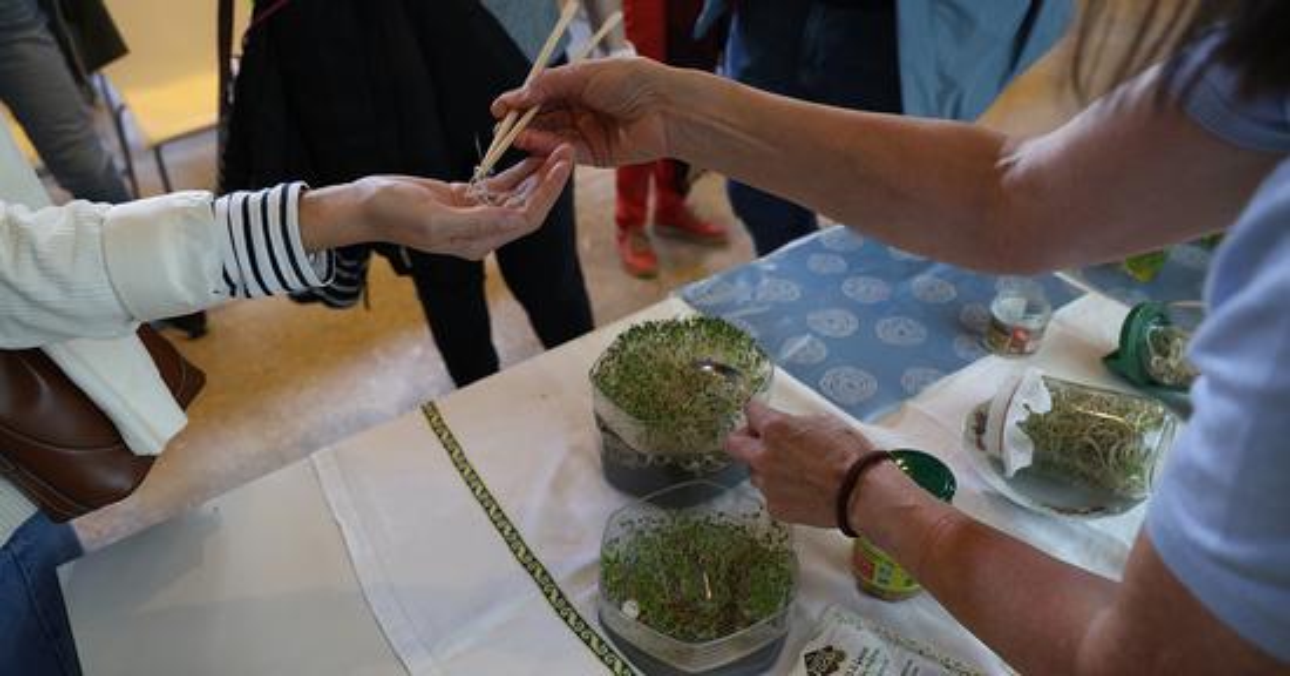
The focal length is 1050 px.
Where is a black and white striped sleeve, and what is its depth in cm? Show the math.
Pixel: (268, 245)
Edge pixels: (235, 193), (296, 289)
Apparent span = √((296 - 235)² + (289 - 193)²) = 114 px
Physical span ≈ 9.2 cm
Distance = focal length · physical span / apparent span = 1050 · 9.2 / 114 = 84.7 cm
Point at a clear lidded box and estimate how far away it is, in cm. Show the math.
Pixel: (1070, 444)
Edge pixels: (965, 433), (1164, 454)
Apparent span = √((1164 - 965)² + (454 - 433)²) = 200 px
Physical span ≈ 17.5 cm
Distance = focal length · physical span / apparent span = 1050 · 17.5 / 200 = 91.9 cm
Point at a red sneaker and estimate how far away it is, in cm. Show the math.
Pixel: (688, 226)
Edge pixels: (655, 217), (728, 238)
Apparent span = √((728 - 655)² + (238 - 217)²) = 76 px
Physical span ≈ 17.8 cm
Distance = focal length · physical span / apparent span = 1050 · 17.8 / 76 = 245.9 cm
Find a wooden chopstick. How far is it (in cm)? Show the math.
Pixel: (533, 111)
Edge pixels: (477, 174), (620, 12)
Apparent span = √((620 - 477)² + (174 - 12)²) = 216 px
Physical span ≈ 20.6 cm
Distance = focal length · physical span / apparent span = 1050 · 20.6 / 216 = 100.1 cm
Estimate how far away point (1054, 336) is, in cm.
111.2
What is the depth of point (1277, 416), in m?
0.550
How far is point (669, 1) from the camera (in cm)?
193.1
